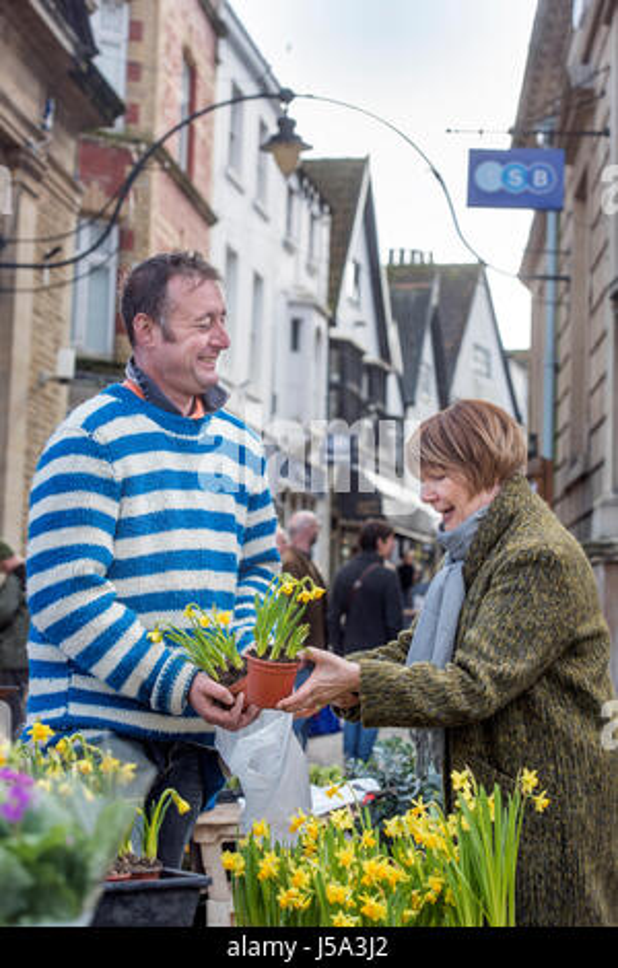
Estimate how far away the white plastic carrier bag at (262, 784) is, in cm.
313.9
